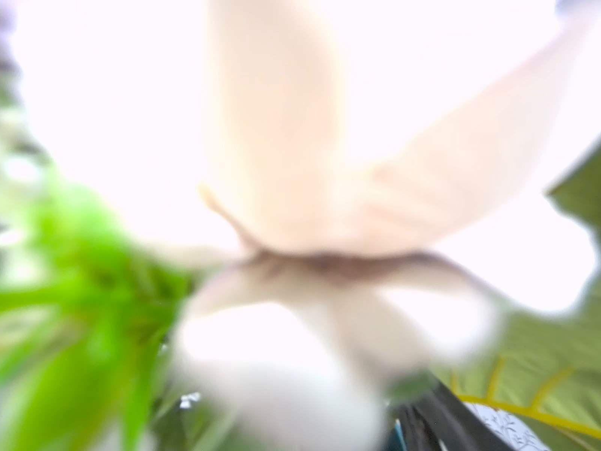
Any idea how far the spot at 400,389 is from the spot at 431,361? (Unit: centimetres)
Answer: 1.4
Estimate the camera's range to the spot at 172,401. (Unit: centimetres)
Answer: 7.2
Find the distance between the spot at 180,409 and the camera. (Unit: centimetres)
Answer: 7.1
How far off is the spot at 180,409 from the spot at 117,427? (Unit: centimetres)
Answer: 1.5
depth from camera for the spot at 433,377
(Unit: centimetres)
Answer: 7.1
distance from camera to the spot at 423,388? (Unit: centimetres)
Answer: 7.4
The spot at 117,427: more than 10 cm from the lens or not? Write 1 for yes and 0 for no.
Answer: 0
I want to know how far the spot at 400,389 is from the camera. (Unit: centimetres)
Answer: 7.0
